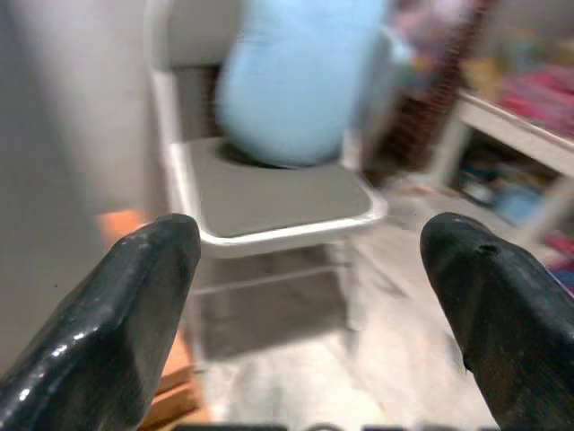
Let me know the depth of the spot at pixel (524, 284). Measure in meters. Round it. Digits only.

0.06

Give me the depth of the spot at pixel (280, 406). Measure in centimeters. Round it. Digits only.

80

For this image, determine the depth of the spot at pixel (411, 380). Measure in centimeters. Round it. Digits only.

89

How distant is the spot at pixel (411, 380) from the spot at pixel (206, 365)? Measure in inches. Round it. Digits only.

19

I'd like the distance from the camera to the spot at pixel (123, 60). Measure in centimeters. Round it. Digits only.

79

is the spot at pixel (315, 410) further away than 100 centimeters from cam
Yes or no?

no

